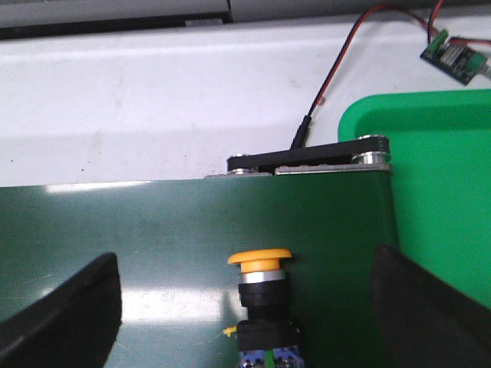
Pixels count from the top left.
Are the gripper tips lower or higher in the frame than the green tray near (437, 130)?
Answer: Lower.
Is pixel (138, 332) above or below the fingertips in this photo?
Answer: Below.
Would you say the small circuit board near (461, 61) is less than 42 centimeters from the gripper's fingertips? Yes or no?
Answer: Yes.
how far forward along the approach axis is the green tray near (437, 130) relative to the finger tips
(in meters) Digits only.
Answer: 0.223
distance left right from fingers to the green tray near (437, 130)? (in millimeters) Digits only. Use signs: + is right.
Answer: +162
